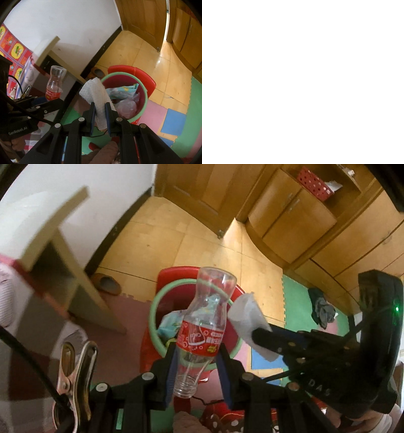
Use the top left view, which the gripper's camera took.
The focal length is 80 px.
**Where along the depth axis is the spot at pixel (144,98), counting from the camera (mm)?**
From the lens, the spot at pixel (144,98) is about 304 millimeters away.

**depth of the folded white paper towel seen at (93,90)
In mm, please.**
From the viewpoint of this photo, the folded white paper towel seen at (93,90) is 119 millimeters away.

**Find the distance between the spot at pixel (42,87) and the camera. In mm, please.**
In camera coordinates, the spot at pixel (42,87) has a depth of 258 millimeters.

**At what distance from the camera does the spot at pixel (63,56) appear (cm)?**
In this image, the depth of the spot at pixel (63,56) is roughly 68.6 centimeters.

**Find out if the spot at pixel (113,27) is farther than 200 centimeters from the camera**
no

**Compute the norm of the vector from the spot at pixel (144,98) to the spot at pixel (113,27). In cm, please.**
As the crow flies, the spot at pixel (144,98) to the spot at pixel (113,27) is 126.1 centimeters.

